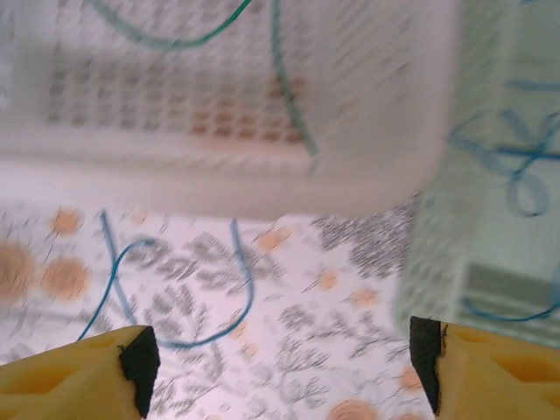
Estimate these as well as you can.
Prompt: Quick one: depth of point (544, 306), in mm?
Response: About 239 mm.

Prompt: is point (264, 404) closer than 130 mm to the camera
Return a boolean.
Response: false

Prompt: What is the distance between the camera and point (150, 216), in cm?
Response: It's about 23.0 cm away.

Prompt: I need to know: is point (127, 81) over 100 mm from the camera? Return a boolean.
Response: true

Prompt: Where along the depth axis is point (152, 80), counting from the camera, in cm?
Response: Point (152, 80) sits about 22.6 cm away.

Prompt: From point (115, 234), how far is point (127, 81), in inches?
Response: roughly 4.0 in

